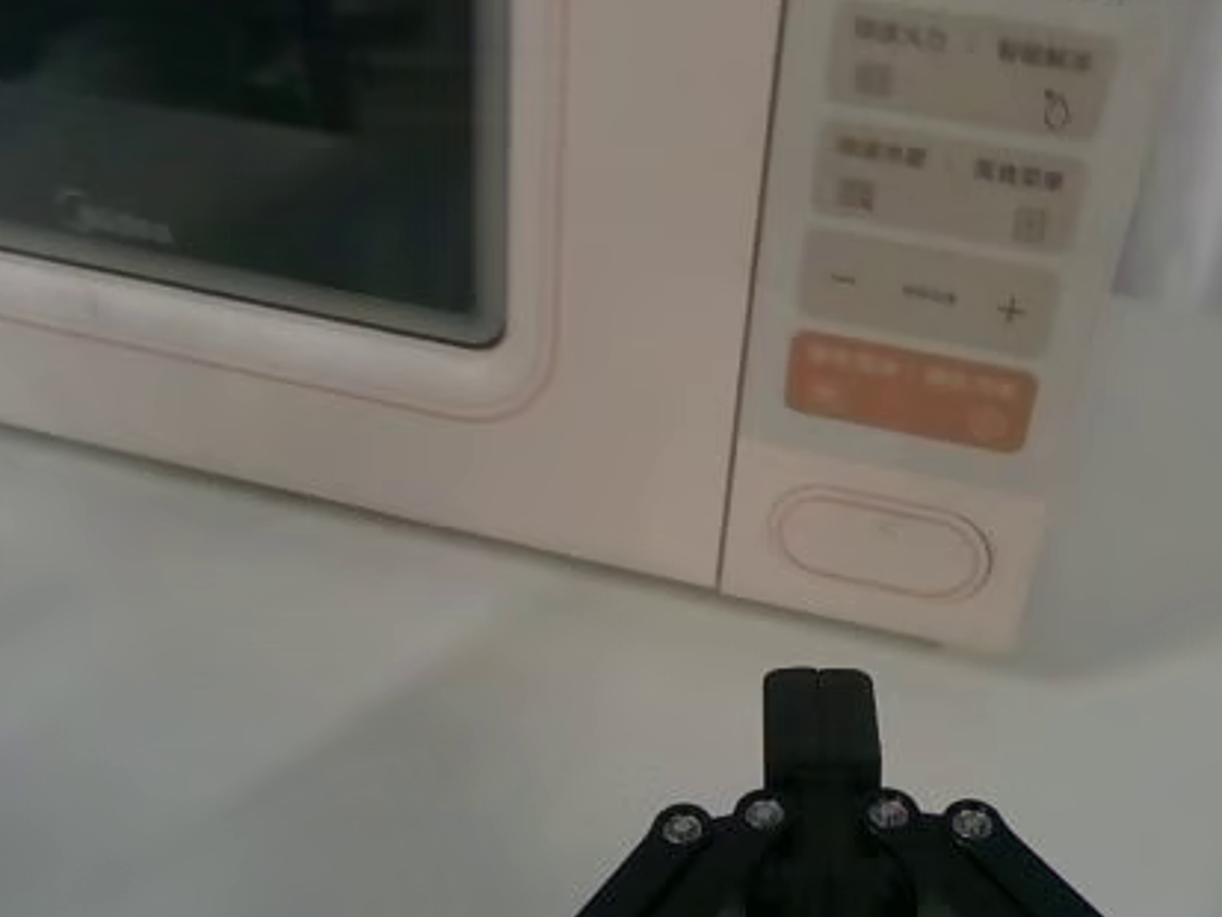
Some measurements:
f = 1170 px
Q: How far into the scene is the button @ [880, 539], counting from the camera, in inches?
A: Approximately 11.8 inches.
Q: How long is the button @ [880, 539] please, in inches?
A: Best guess, 2.3 inches.
